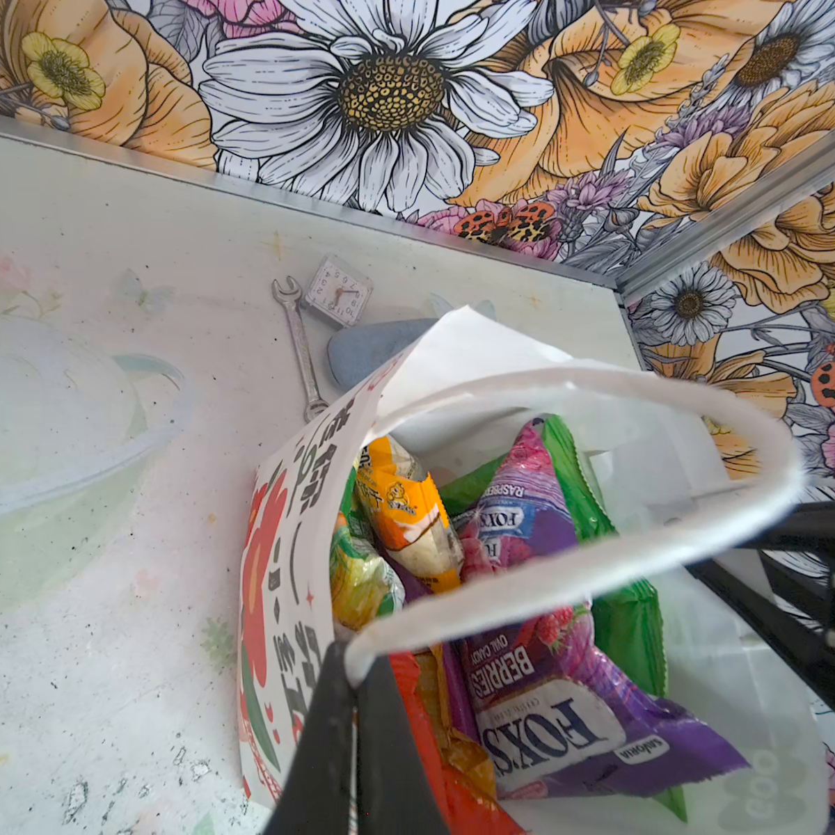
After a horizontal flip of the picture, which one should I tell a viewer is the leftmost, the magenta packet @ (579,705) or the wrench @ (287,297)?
the magenta packet

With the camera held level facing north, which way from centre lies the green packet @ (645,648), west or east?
east

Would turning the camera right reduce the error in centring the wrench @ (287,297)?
no

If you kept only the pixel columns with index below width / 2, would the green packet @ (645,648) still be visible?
no

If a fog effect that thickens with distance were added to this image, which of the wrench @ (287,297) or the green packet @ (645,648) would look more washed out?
the wrench

